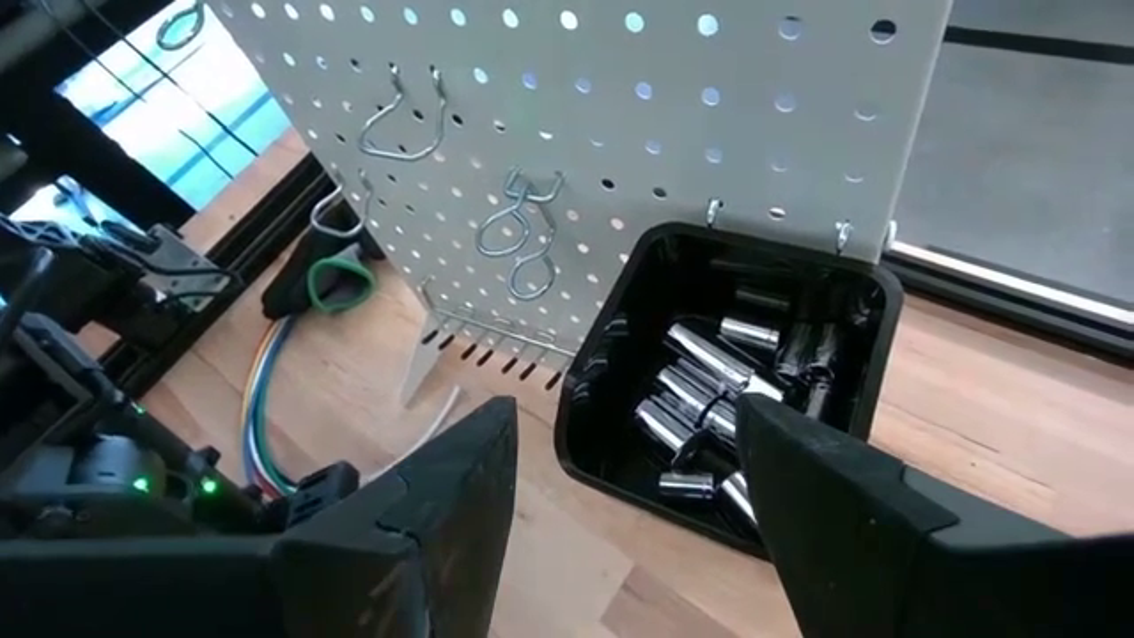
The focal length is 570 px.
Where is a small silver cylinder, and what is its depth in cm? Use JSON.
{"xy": [683, 486], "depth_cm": 22.2}
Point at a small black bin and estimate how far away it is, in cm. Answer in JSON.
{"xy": [695, 263], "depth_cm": 25.4}
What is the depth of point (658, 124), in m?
0.222
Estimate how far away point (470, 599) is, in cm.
7.5
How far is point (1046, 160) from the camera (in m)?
1.392
